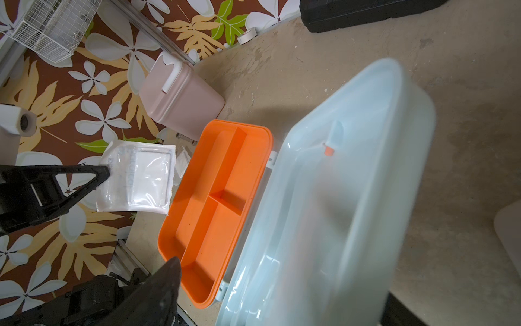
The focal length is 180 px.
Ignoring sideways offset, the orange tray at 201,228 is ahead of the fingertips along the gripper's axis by 14 cm.
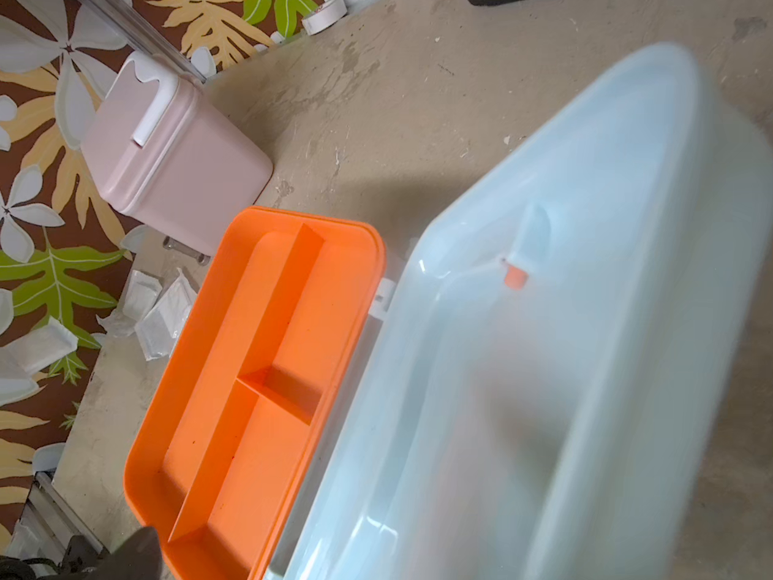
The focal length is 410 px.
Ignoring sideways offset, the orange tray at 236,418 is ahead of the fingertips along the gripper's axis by 16 cm.
